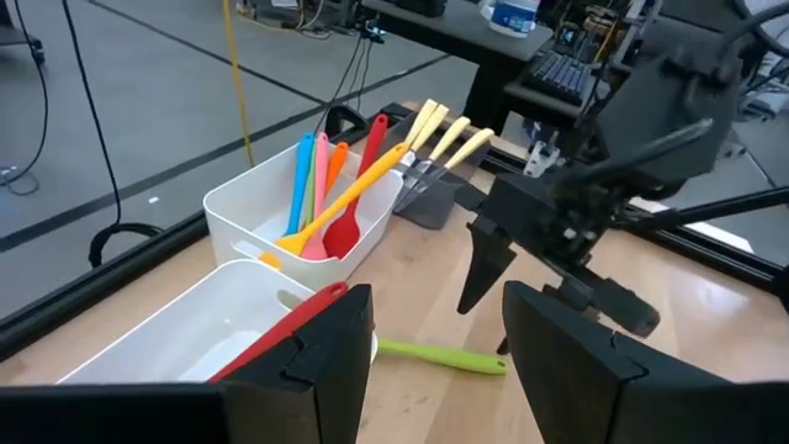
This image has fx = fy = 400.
- How far in front of the tool tip does the red spatula near (343, 233) sit along the gripper's pointing direction, ignoring sideways offset? Reply in plain English.
- Around 32.6 centimetres forward.
- what in-plane offset gets the end effector aligned with the green utensil near (477, 363) in the wrist cam view
Reply in plain English.
- Translate 6.6 centimetres to the right and 20.0 centimetres down.
- hmm, the red spatula near (343, 233)... left of my hand or right? Reply in plain English.
- I'm going with left.
- Range to the green utensil near (477, 363)? Reply in plain English.
- 38.5 centimetres.
